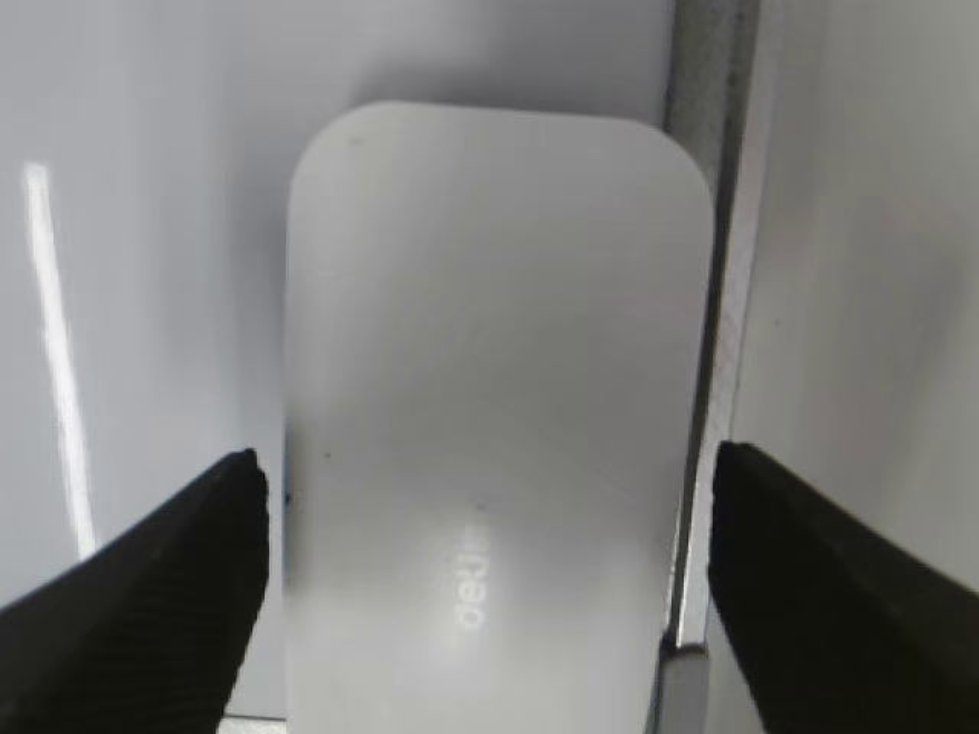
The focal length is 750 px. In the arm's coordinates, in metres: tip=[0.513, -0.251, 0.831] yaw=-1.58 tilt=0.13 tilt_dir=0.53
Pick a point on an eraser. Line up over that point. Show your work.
Eraser: at (490, 352)
Spot straight below the gripper: (485, 496)
Error right in the picture ≈ 0.001 m
Error up in the picture ≈ 0.024 m
Picture right, in the arm's axes = (cos(yaw), sin(yaw)) = (cos(-1.58), sin(-1.58)) = (-0.009, -1.000)
Picture up, in the arm's axes = (-sin(yaw), cos(yaw)) = (1.000, -0.009)
Move = error right × picture right + error up × picture up = 0.001 × (-0.009, -1.000) + 0.024 × (1.000, -0.009) = (0.024, -0.001) m
New position = tip + move = (0.513, -0.251) + (0.024, -0.001) = (0.537, -0.252) m
Distance to move = √(0.024² + (-0.001)²) = 0.024 m
Lined up to begin with (within 0.02 m)? 0.024 ≥ 0.02, so no
